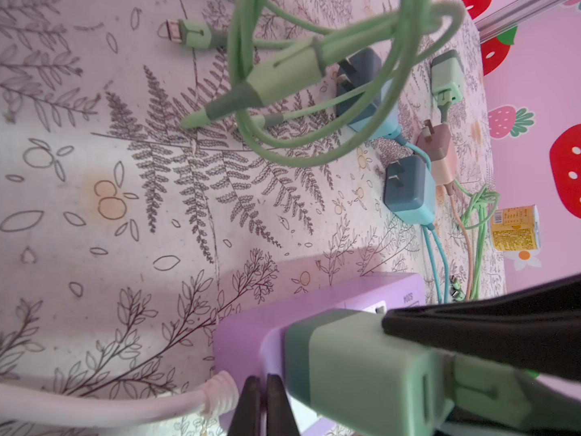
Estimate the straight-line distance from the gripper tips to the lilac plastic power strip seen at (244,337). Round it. My estimate: 2 cm.
